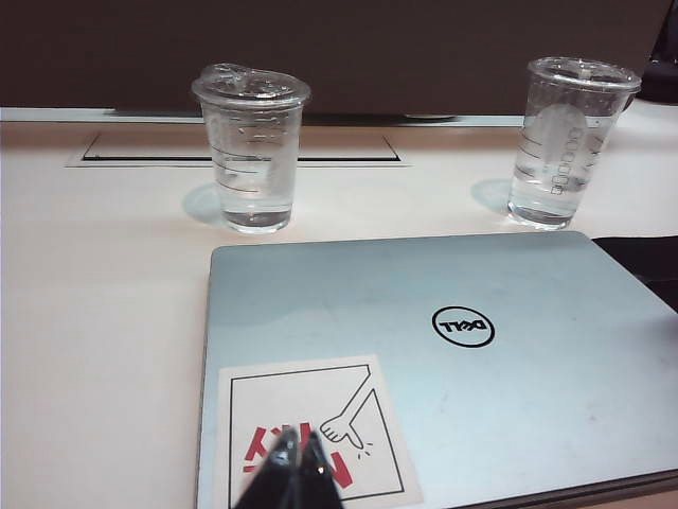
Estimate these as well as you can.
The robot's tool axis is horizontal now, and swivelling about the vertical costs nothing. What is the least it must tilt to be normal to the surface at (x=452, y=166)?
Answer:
90°
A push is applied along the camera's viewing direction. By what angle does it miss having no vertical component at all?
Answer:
32°
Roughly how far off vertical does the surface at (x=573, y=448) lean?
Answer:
89°
